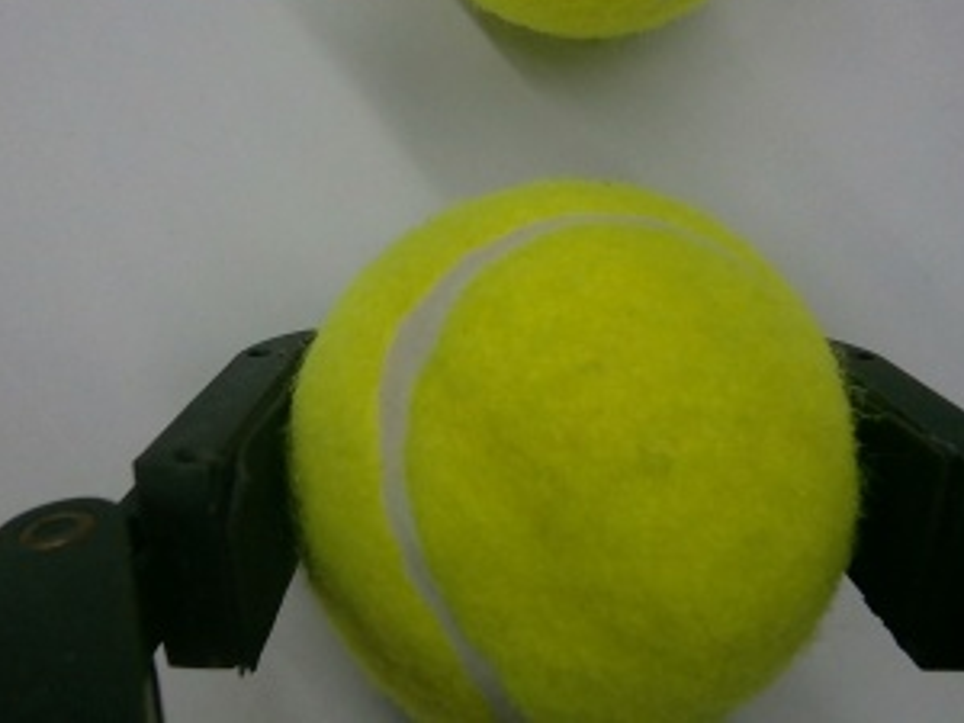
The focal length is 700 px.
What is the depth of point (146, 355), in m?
0.119
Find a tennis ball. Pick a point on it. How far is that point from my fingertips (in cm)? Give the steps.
Where the fingertips would meet: pixel (549, 377), depth ≈ 11.2 cm
Tennis ball: pixel (576, 483), depth ≈ 5.9 cm
Forward = object depth - fingertip depth = 5.9 - 11.2 = -5.3 cm
Right of the fingertips ≈ -0.2 cm
Down from the fingertips ≈ 0.6 cm
Total distance = √(forward² + right² + down²) = √((-5.3)² + (-0.2)² + 0.6²) = 5.3 cm
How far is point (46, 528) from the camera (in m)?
0.063
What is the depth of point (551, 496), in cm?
5.9
